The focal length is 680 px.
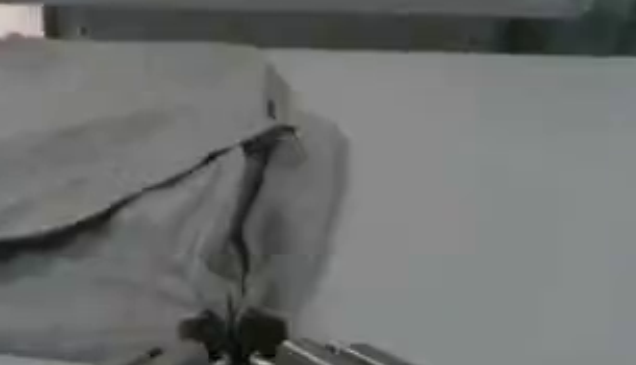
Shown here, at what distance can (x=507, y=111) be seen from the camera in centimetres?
43.2

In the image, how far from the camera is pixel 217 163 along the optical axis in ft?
1.10

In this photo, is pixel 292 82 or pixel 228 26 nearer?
pixel 292 82

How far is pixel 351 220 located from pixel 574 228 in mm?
96

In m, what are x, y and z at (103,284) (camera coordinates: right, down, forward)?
(-0.082, 0.039, 0.252)

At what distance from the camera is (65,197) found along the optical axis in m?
0.30

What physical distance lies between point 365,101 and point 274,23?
979 millimetres

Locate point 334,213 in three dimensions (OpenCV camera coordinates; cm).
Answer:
(0.6, 1.4, 31.5)

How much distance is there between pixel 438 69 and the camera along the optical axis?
49.4 centimetres

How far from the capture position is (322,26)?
1380 mm

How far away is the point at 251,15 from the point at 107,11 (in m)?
0.29

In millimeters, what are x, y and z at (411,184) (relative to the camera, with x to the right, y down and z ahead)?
(44, 1, 344)

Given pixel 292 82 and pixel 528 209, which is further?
pixel 292 82

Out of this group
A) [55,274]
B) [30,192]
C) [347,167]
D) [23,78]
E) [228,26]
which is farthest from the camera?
[228,26]

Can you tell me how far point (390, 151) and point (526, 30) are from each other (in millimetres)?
1102

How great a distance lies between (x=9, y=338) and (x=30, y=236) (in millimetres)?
61

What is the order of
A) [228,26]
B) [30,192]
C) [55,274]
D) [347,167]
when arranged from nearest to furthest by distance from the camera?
[55,274], [30,192], [347,167], [228,26]

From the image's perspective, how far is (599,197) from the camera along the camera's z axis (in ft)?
1.12

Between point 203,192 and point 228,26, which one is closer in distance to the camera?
point 203,192

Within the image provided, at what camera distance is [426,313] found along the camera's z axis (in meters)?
0.26

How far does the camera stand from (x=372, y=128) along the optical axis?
15.72 inches

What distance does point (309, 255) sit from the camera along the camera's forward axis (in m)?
0.29

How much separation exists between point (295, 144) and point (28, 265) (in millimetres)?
157
